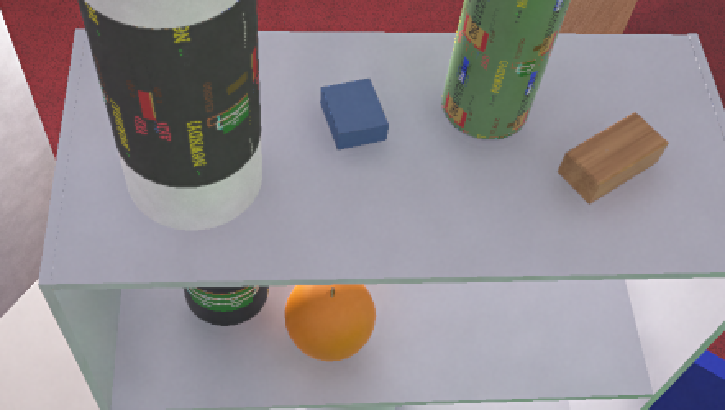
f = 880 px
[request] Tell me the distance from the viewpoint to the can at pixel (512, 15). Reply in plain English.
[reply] Roughly 44.1 cm from the viewpoint.
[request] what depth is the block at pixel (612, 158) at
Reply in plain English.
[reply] Looks like 50.0 cm.
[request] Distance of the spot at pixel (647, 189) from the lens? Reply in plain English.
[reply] That's 51.6 cm.
